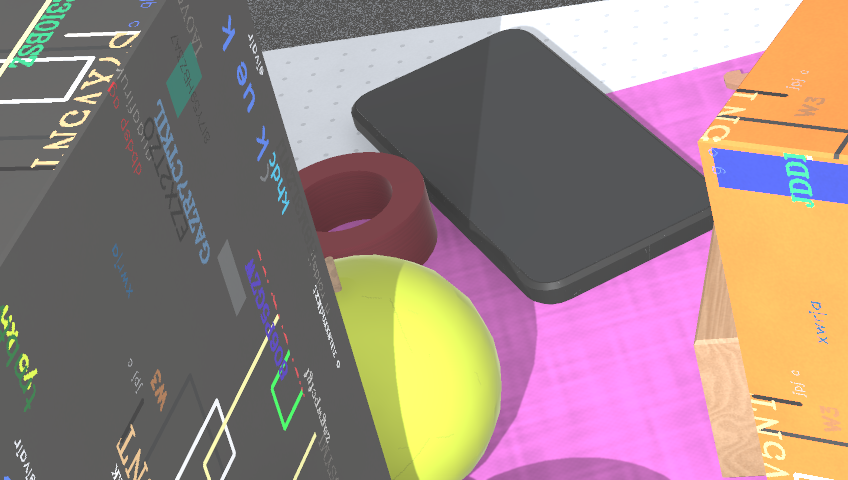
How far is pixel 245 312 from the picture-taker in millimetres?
671

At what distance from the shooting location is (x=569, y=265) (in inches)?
34.77

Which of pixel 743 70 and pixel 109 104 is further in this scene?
pixel 743 70

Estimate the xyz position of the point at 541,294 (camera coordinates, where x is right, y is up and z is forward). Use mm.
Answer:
(35, -16, 880)

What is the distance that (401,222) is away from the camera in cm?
90.2

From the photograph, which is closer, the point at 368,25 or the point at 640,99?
the point at 640,99

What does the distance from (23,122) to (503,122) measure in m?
0.367

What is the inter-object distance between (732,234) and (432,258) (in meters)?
0.282

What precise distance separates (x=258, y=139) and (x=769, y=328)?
0.409 feet

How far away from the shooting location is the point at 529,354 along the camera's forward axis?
86.6 centimetres

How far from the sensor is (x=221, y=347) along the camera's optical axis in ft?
2.160

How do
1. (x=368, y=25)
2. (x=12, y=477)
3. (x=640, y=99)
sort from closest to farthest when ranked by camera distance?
1. (x=12, y=477)
2. (x=640, y=99)
3. (x=368, y=25)

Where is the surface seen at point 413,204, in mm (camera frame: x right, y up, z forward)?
(-3, 11, 909)

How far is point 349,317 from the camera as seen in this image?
0.786 metres

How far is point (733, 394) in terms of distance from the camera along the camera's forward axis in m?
0.783

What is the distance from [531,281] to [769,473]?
0.209 m

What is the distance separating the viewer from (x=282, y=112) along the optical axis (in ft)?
3.314
